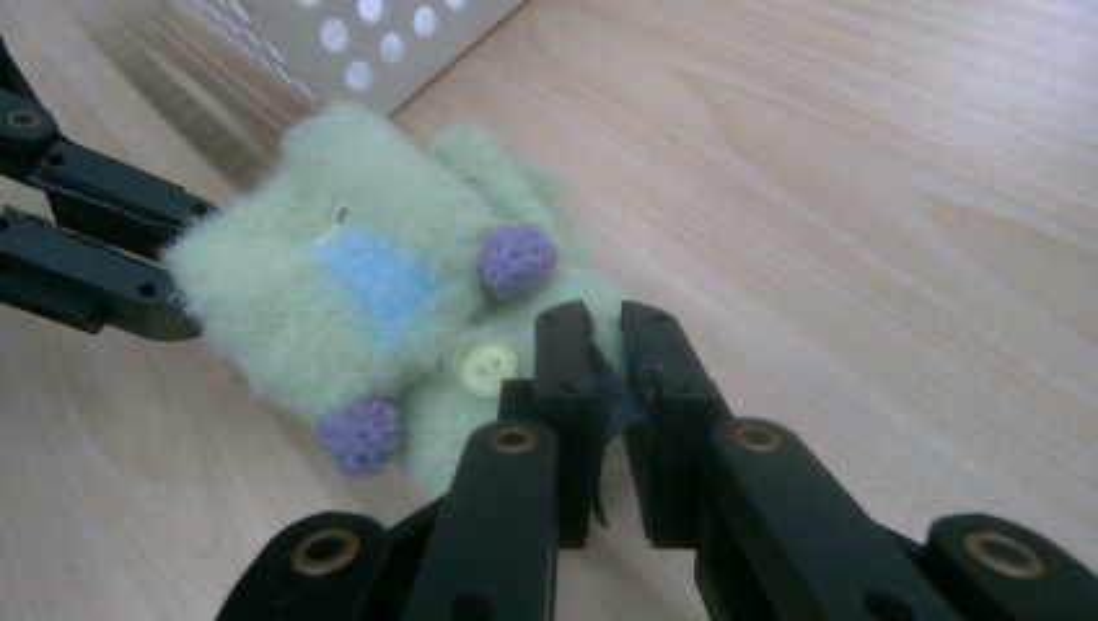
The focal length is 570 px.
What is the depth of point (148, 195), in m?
0.126
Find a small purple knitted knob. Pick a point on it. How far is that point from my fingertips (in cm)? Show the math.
Where the fingertips would meet: at (592, 343), depth ≈ 11.2 cm
Small purple knitted knob: at (516, 260), depth ≈ 9.3 cm
Ahead = object depth − fingertip depth = 9.3 − 11.2 = -1.9 cm
Right of the fingertips ≈ -1.4 cm
Down from the fingertips ≈ -1.5 cm
Straight-line distance = √(ahead² + right² + down²) = √((-1.9)² + (-1.4)² + (-1.5)²) = 2.8 cm
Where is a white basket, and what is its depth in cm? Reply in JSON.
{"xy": [361, 50], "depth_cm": 18.1}
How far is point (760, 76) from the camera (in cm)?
17.8
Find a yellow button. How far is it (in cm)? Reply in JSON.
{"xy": [490, 366], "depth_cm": 9.3}
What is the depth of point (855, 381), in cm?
13.1
